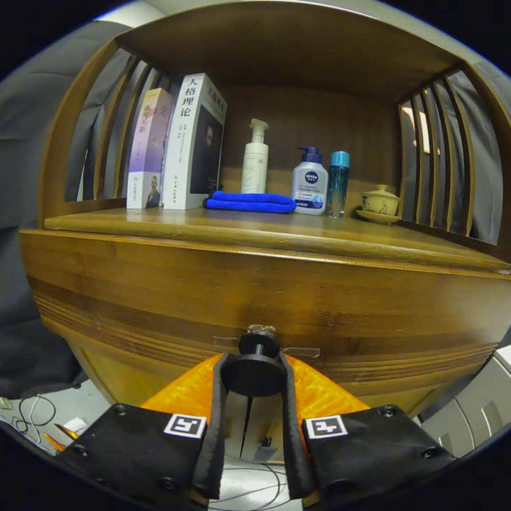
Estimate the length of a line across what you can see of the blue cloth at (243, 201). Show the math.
True span ≈ 13.5 cm
Opposite edges: (207, 199), (295, 204)
Apparent span = √((295 − 207)² + (204 − 199)²) = 88 px
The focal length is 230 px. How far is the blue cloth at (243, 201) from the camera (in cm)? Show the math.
Distance = focal length × true span / apparent span = 230 × 13.5 / 88 = 35.3 cm
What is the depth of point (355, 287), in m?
0.14
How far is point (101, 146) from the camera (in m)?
0.24
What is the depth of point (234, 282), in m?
0.15
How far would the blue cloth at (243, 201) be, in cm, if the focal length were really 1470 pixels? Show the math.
Distance = focal length × true span / apparent span = 1470 × 13.5 / 88 = 225.5 cm
